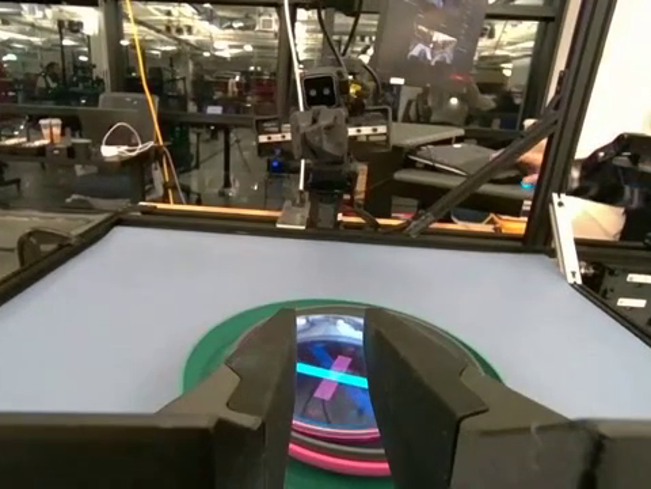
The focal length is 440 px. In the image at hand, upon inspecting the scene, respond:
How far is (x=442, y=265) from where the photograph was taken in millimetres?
704

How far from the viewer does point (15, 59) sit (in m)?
3.077

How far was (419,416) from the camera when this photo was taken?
7.2 cm

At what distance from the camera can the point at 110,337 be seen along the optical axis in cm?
42.4

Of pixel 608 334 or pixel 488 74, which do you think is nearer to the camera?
pixel 608 334

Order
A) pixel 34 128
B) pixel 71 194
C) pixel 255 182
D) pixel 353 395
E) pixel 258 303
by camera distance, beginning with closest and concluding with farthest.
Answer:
pixel 353 395, pixel 258 303, pixel 34 128, pixel 71 194, pixel 255 182

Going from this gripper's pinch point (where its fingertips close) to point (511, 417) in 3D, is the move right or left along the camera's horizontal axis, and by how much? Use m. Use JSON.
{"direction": "right", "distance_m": 0.024}

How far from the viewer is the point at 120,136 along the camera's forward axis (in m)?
2.086

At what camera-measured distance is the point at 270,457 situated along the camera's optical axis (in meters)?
0.061

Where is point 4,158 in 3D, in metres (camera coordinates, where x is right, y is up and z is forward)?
(-1.368, 0.369, 1.749)

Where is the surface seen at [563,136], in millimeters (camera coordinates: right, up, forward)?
(367, 167, 712)

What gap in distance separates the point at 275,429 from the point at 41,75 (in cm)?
396.2

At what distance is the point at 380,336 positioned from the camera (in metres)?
0.090

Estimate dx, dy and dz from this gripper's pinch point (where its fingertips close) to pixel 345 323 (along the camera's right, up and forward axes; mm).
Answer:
(17, -56, 313)

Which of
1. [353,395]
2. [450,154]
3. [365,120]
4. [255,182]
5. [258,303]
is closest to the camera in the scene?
[353,395]

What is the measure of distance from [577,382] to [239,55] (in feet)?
11.127

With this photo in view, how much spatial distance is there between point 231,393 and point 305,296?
497mm

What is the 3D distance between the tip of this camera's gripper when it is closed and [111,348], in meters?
0.372

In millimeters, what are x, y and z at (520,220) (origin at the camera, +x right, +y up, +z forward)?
(415, 51, 981)

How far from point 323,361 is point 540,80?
145.68 inches

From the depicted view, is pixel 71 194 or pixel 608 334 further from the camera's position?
pixel 71 194

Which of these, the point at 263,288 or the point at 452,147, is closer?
the point at 263,288

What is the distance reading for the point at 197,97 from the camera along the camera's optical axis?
10.904 feet

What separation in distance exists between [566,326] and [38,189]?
3.649m

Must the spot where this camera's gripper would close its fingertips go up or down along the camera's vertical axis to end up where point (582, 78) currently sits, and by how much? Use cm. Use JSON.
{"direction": "up", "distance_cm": 26.6}

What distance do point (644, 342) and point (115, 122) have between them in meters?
2.175

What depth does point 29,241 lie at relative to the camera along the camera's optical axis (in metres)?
0.580
